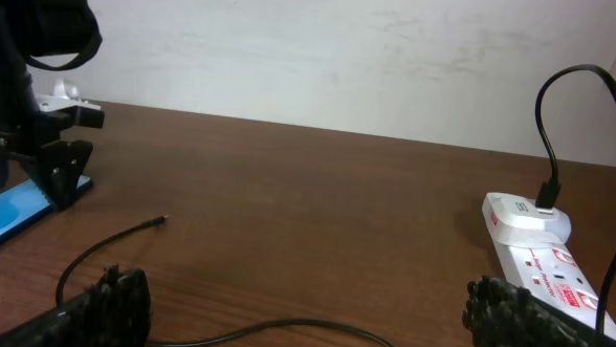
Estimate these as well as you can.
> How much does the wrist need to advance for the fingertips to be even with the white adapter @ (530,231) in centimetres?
19.7
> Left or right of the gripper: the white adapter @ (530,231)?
right
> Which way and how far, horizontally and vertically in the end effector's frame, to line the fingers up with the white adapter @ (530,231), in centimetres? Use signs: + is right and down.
[20.6, 12.2]
